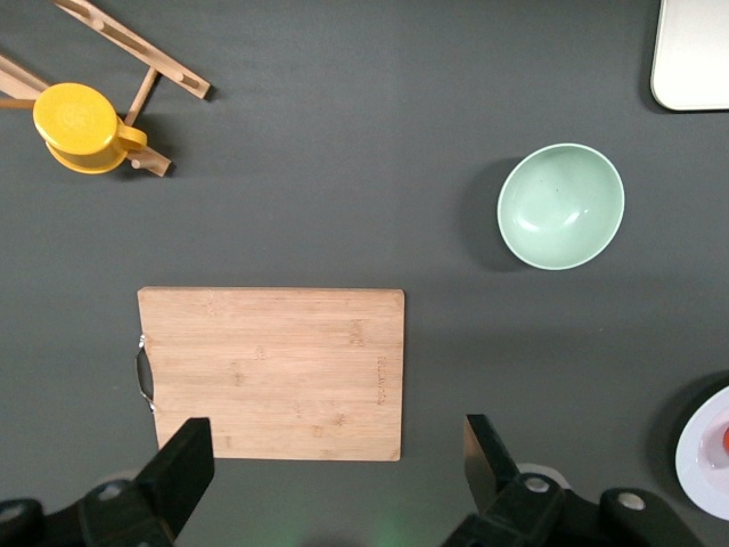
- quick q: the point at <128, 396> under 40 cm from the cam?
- Nope.
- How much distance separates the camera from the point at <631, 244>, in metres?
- Approximately 0.532 m.
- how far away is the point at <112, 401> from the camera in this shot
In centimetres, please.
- Approximately 59.8 cm.
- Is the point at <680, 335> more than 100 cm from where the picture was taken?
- Nope.
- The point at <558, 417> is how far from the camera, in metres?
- Approximately 0.591 m.
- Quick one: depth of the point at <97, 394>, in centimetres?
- Approximately 59.6 cm.
